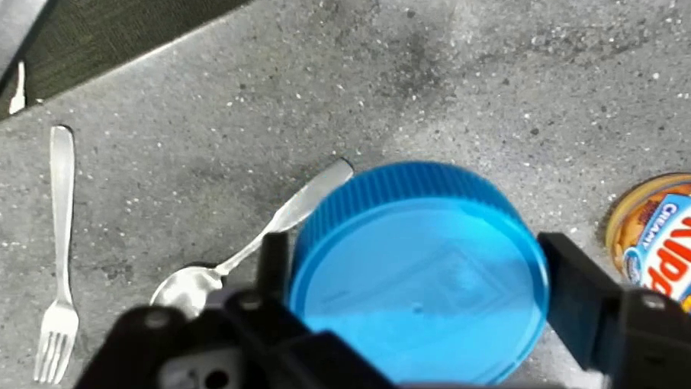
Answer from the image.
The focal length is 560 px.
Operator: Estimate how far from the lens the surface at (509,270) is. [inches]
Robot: 5.7 in.
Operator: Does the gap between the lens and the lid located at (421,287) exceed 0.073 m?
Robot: Yes.
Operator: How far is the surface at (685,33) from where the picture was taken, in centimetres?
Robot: 29.7 cm.
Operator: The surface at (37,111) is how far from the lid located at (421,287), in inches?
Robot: 10.8 in.
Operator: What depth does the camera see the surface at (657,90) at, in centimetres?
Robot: 30.9 cm.
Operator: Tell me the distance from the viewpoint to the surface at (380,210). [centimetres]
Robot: 13.8 cm.
